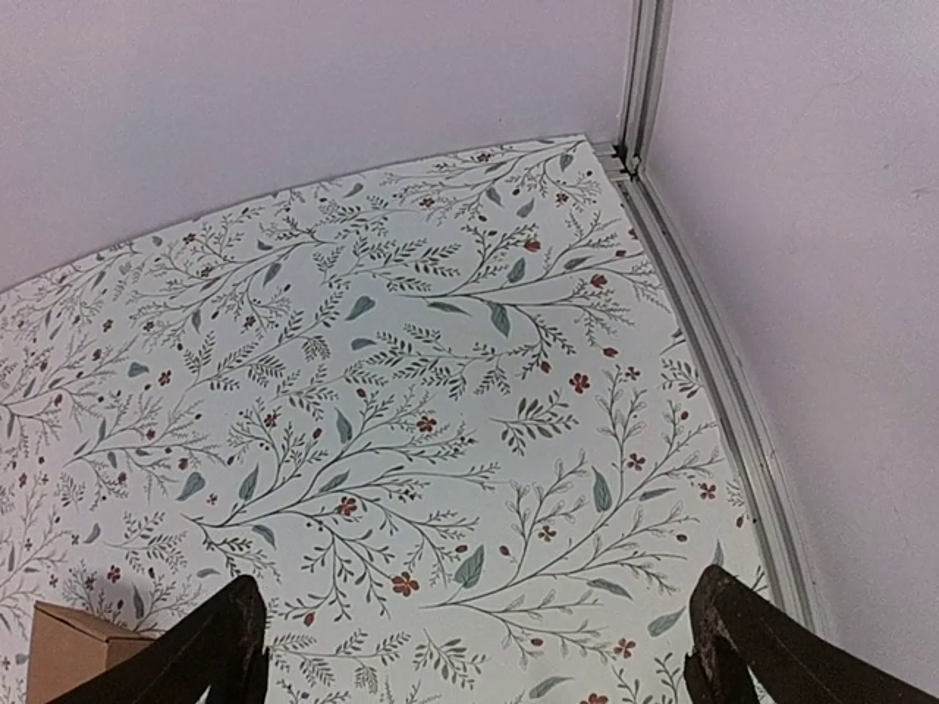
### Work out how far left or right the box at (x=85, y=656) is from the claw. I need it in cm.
29.5 cm left.

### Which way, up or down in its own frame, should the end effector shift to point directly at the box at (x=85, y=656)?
Down.

